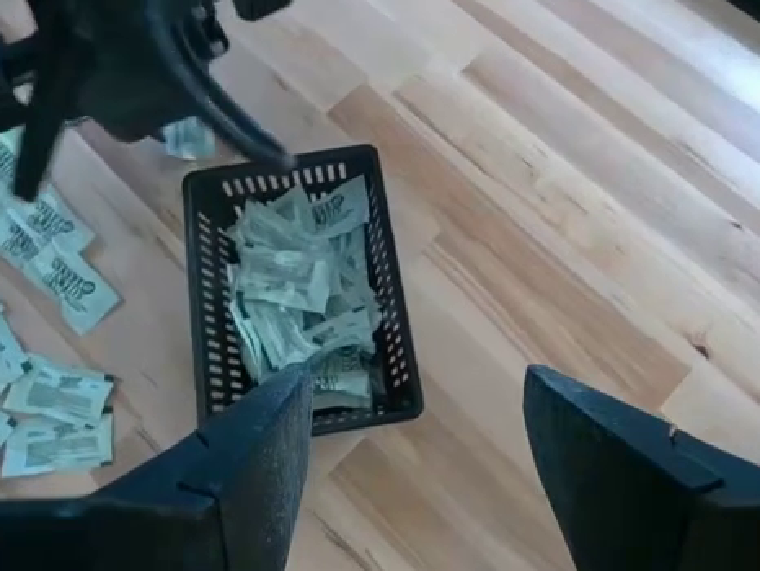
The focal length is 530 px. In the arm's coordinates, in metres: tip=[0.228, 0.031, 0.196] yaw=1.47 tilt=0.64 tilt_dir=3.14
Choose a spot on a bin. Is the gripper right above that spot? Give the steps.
Bin: at (413, 398)
Where the gripper would land: (418, 418)
Gap right in the image: about -0.002 m
Gap up in the image: about 0.010 m
Image right, in the arm's axes = (cos(yaw), sin(yaw)) = (cos(1.47), sin(1.47)) = (0.101, 0.995)
Image up, in the arm's axes = (-sin(yaw), cos(yaw)) = (-0.995, 0.101)
Move = gap right * image right + gap up * image up = -0.002 * (0.101, 0.995) + 0.010 * (-0.995, 0.101) = (-0.010, -0.001) m
Target = tip + move = (0.228, 0.031) + (-0.010, -0.001) = (0.218, 0.030) m
Length of the move = sqrt((-0.010)^2 + (-0.001)^2) = 0.010 m
Lined up (within 0.02 m)? 0.010 < 0.02, so yes
